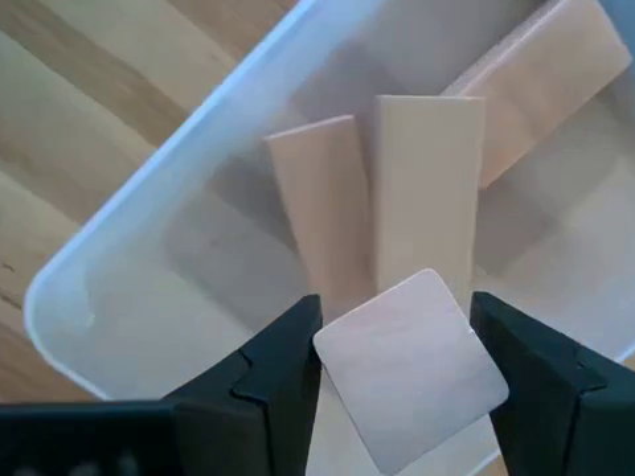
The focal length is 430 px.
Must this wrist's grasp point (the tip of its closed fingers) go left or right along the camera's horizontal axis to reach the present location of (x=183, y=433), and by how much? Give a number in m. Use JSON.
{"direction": "left", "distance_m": 0.033}

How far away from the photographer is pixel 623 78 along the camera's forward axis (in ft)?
0.487

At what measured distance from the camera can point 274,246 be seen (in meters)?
0.181

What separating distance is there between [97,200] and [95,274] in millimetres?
31

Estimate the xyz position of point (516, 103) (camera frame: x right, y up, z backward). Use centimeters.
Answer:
(6.2, 4.2, -12.7)

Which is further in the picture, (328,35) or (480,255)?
(480,255)

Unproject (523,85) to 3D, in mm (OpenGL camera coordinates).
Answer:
(63, 47, -126)

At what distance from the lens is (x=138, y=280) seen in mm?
185

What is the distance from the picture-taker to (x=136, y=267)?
0.183 meters

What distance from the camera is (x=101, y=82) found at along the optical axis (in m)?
0.163

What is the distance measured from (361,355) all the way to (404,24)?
0.123 meters

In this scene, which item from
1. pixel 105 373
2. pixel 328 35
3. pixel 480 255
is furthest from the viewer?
pixel 105 373

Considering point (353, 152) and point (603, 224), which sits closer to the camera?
point (353, 152)

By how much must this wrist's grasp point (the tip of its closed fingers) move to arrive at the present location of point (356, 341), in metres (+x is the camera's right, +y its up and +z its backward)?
(-0.013, -0.001, 0.025)

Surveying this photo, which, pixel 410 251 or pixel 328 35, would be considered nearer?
pixel 410 251

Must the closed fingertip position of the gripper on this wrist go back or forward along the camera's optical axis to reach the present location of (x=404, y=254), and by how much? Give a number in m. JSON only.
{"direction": "forward", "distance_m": 0.019}

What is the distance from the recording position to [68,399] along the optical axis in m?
0.202

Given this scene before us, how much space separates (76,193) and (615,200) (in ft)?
0.714

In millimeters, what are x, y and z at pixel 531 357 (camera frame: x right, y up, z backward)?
(36, -20, -69)

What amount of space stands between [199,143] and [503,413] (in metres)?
0.139

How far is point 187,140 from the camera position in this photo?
0.167 meters

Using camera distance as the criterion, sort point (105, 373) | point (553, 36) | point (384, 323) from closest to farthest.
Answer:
point (384, 323)
point (553, 36)
point (105, 373)

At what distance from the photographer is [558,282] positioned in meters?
0.179

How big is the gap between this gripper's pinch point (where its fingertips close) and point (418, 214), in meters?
0.032

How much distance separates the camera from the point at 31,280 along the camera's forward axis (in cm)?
18.5

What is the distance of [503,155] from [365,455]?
16.0 cm

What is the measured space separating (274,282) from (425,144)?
0.303 feet
